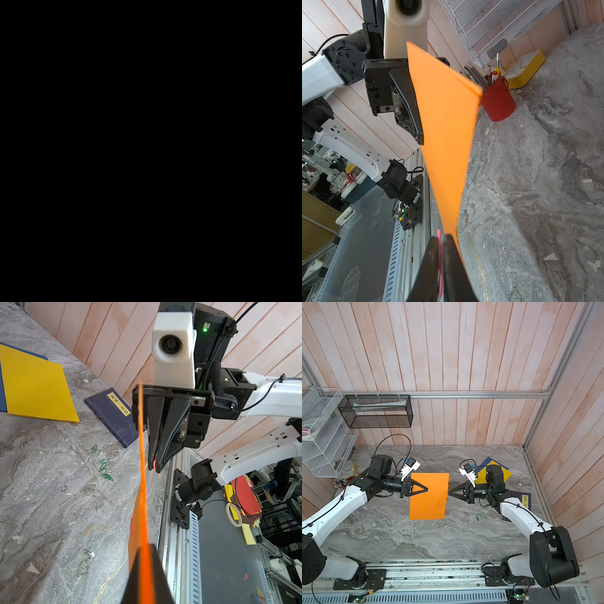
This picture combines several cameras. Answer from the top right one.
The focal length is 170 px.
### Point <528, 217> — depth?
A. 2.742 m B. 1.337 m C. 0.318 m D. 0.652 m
C. 0.318 m

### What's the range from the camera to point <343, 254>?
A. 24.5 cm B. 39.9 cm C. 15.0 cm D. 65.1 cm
D. 65.1 cm

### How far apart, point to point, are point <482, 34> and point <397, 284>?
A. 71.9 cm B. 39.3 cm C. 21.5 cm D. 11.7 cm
A. 71.9 cm

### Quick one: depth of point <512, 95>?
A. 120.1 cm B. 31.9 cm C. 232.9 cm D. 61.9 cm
D. 61.9 cm

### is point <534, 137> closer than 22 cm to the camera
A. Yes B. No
B. No

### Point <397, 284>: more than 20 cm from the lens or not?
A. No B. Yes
B. Yes

